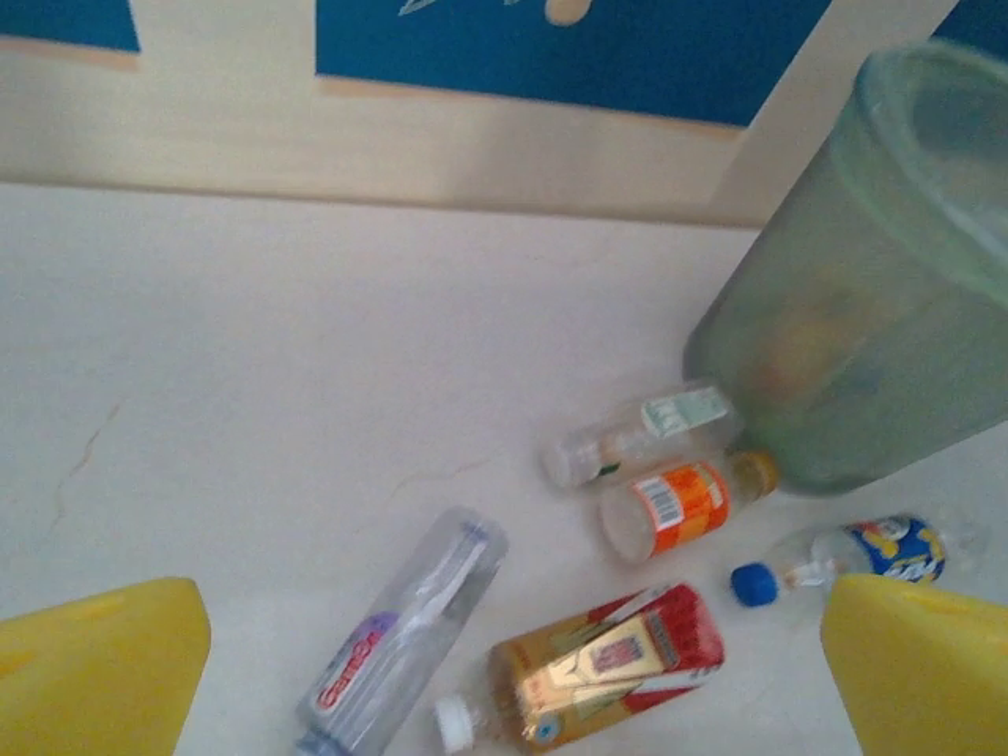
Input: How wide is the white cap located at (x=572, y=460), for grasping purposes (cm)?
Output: 4.4
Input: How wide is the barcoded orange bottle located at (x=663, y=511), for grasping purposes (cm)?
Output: 5.3
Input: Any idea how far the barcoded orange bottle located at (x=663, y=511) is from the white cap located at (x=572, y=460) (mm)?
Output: 74
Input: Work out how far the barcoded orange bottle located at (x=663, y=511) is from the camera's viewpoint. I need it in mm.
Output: 432
